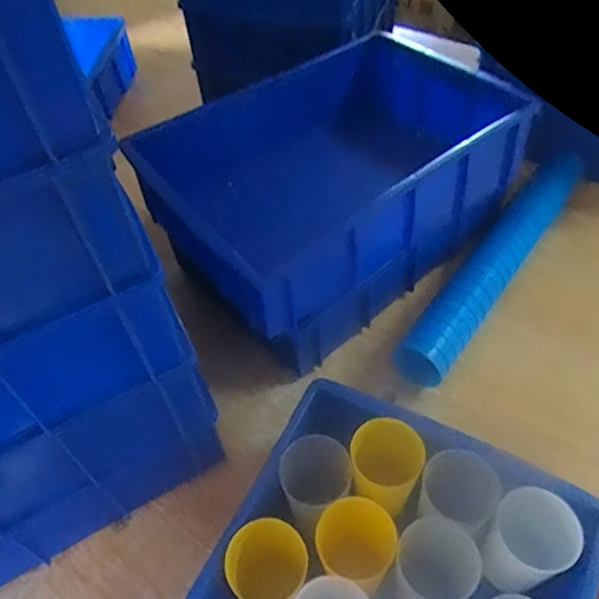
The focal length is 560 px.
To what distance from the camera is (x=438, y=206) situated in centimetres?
64.0

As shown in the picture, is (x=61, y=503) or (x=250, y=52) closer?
(x=61, y=503)

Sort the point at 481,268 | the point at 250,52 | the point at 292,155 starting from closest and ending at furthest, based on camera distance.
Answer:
1. the point at 481,268
2. the point at 292,155
3. the point at 250,52

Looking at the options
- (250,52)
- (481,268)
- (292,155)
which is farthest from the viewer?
(250,52)

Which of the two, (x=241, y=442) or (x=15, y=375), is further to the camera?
(x=241, y=442)

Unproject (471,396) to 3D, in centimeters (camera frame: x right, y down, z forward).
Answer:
(20.0, 11.2, 64.5)

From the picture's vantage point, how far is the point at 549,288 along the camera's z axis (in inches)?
29.24

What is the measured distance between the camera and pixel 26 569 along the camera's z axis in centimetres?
52.3

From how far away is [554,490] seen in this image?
1.507 ft

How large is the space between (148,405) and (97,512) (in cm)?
15.7

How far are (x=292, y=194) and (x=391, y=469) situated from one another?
409mm

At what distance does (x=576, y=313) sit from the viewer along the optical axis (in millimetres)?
719

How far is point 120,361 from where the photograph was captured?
15.92 inches

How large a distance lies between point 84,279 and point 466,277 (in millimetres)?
481

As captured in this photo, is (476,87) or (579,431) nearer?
(579,431)

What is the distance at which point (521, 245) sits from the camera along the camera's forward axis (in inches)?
29.16

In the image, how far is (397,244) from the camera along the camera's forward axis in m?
0.626

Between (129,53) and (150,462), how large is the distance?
0.983 meters

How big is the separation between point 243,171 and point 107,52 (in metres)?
0.547

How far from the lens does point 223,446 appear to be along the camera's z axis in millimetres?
579

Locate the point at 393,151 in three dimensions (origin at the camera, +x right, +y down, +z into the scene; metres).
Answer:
(0.139, -0.217, 0.817)

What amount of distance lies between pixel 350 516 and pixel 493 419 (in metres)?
0.256

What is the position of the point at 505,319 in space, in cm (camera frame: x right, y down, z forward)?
(26.4, 2.5, 71.2)
